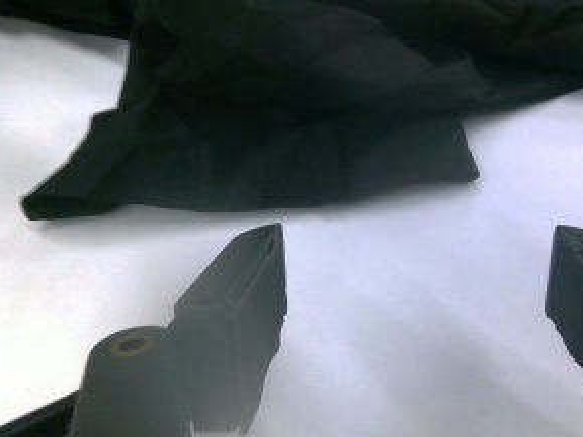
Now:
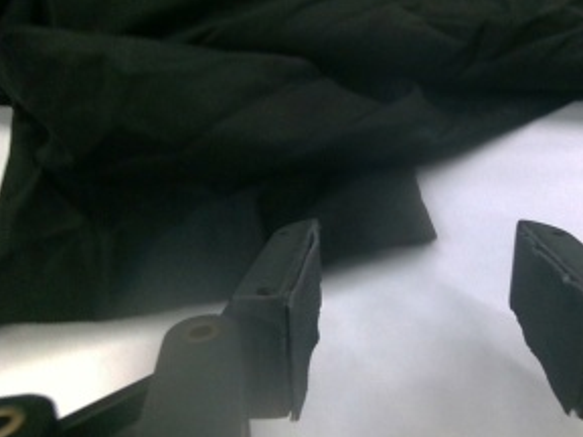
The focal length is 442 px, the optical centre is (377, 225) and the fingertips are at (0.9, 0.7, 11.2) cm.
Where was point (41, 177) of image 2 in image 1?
[160, 90]
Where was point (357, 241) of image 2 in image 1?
[416, 172]
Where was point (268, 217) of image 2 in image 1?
[342, 143]
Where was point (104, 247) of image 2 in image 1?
[205, 155]
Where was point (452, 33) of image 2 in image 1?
[503, 11]
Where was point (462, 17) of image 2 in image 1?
out of view
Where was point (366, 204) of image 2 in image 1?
[422, 146]
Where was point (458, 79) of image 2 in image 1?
[503, 51]
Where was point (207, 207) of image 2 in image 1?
[289, 132]
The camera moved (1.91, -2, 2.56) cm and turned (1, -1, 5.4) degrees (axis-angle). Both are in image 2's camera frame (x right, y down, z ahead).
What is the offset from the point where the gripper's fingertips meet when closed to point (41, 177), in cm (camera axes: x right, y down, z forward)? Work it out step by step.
Match in image 1: (160, 90)
Lens distortion: small
With the camera's turn undone = (160, 90) rotated by (-1, 1, -5.4) degrees = (159, 120)
Shift in x = 159 - 41 = 118 px
Pixels from centre = 159 - 377 = -218 px
Depth = (focal length * move right - pixels from centre * move ahead) / shift = (442 * 1.91 - (-218) * 2.56) / 118 = (844.22 - (-558.08)) / 118 = 1402.3 / 118 = 11.9 cm
Right of the camera ≈ -9.2 cm
Down from the camera ≈ -1.3 cm
From the fingertips = (right, down, depth) - fingertips = (-9.2, -1.3, 11.9) - (0.9, 0.7, 11.2) = (-10.1, -2.0, 0.7) cm
Between the fingers? no
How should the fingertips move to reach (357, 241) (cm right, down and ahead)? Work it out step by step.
Match in image 1: (416, 172)
Lens distortion: small
With the camera's turn undone = (416, 172) rotated by (-1, 1, -5.4) degrees = (419, 176)
Shift in y = 176 - 241 = -65 px
Pixels from centre = 176 - 225 = -49 px
Depth = (focal length * move down - pixels from centre * move ahead) / shift = (442 * (-2) - (-49) * 2.56) / (-65) = (-884 - (-125.44)) / (-65) = -758.56 / (-65) = 11.7 cm
Right of the camera = (x - centre x) * depth / focal length = (357 - 377) * 11.7 / 442 = -0.5 cm
Down from the camera = (y - centre y) * depth / focal length = (241 - 225) * 11.7 / 442 = 0.4 cm
From the fingertips = (right, down, depth) - fingertips = (-0.5, 0.4, 11.7) - (0.9, 0.7, 11.2) = (-1.4, -0.3, 0.5) cm
Between the fingers? maybe
